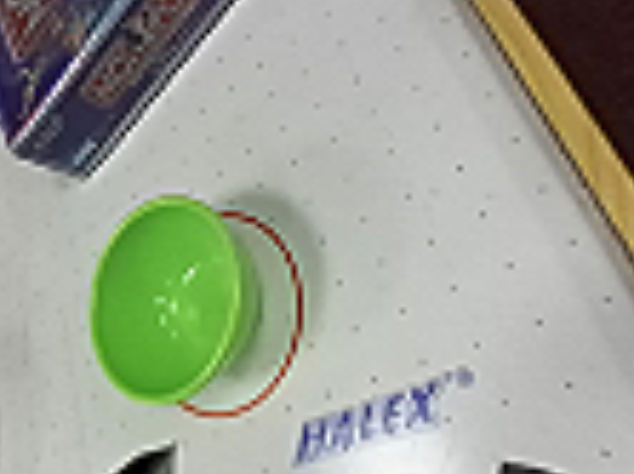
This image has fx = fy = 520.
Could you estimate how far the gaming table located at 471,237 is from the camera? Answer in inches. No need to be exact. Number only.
10

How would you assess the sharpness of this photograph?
The photograph is rather blurry and appears to be of low resolution, so fine details are difficult to discern.

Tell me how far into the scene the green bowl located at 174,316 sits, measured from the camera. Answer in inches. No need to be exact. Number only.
12

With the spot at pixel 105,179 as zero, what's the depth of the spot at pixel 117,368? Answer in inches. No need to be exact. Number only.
-4

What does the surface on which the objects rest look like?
It is a pale surface dotted with small, regularly spaced holes, resembling the top of an air hockey table.

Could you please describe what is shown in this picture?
The picture shows a bright green bowl beside a red circular outline on a pale, dotted surface marked with the word HALEX, with part of a dark printed box at the upper left and a dark, wood-coloured edged object at the upper right.

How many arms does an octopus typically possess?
An octopus typically possesses eight arms.

